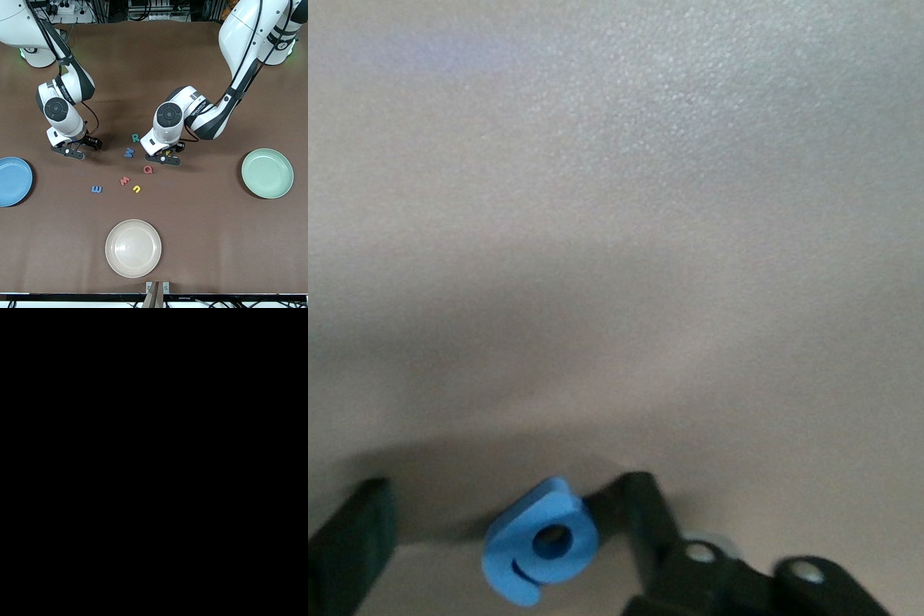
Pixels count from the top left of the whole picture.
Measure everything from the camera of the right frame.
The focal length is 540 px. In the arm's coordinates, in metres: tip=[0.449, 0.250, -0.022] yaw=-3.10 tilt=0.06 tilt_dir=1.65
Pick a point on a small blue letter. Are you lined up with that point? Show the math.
Small blue letter: pixel (542, 543)
Where the gripper would land: (508, 492)
Offset right in the image ≈ 0.010 m
Offset up in the image ≈ -0.005 m
Image right, in the arm's axes = (cos(yaw), sin(yaw)) = (cos(-3.10), sin(-3.10)) = (-0.999, -0.042)
Image up, in the arm's axes = (-sin(yaw), cos(yaw)) = (0.042, -0.999)
Move = offset right × image right + offset up × image up = 0.010 × (-0.999, -0.042) + (-0.005) × (0.042, -0.999) = (-0.010, 0.005) m
Target = tip + move = (0.449, 0.250) + (-0.010, 0.005) = (0.439, 0.255) m
Length of the move = √((-0.010)² + 0.005²) = 0.011 m
Lined up (within 0.02 m)? 0.011 < 0.02, so yes
